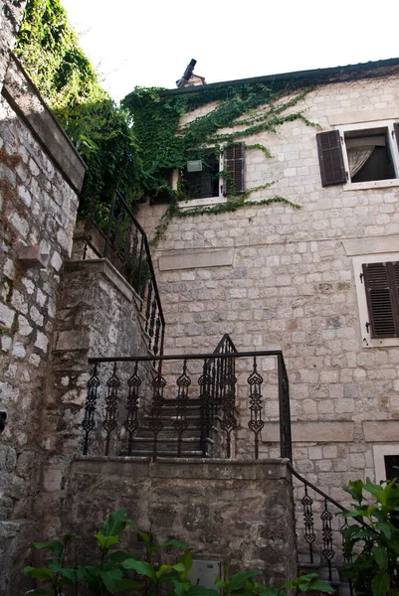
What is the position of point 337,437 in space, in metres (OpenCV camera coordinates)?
(1.79, 1.81, 6.36)

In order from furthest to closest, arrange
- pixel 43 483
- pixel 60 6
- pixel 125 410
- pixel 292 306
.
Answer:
pixel 292 306, pixel 60 6, pixel 125 410, pixel 43 483

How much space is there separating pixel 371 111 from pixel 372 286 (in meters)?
3.18

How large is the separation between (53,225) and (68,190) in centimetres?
56

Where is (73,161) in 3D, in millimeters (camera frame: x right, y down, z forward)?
(-1303, -1411, 5070)

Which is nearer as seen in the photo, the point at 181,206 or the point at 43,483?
the point at 43,483

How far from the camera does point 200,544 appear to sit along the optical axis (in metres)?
3.63

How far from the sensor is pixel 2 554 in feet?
11.4

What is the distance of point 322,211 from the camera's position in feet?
25.4

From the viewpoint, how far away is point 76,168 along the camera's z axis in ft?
16.9

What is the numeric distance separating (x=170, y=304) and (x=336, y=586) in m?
4.34

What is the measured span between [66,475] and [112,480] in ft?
1.36

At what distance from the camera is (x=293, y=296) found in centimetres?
730

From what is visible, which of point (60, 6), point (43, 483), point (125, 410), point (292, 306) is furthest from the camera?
point (292, 306)

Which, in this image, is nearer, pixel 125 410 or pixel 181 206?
pixel 125 410

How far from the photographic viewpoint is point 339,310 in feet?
23.1

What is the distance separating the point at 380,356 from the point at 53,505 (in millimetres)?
4636

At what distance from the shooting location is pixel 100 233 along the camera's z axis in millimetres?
6230

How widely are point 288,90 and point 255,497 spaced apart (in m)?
7.37

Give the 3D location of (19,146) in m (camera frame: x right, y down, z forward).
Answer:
(-1.51, -1.28, 4.13)

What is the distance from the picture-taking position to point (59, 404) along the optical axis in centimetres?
427

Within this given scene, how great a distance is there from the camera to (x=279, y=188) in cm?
806

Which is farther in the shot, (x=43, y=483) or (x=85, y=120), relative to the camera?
(x=85, y=120)
